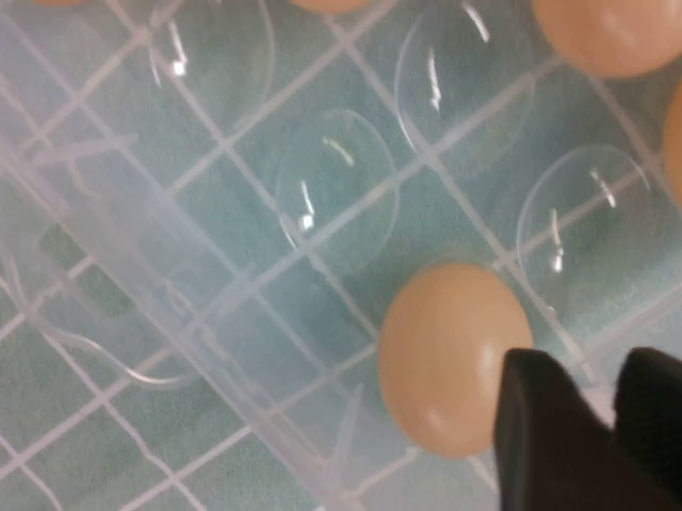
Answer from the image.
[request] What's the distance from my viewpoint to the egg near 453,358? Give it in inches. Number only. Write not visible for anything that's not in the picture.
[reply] 6.6
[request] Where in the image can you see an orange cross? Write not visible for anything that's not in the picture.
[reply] not visible
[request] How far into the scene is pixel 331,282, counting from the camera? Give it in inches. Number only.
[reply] 8.0
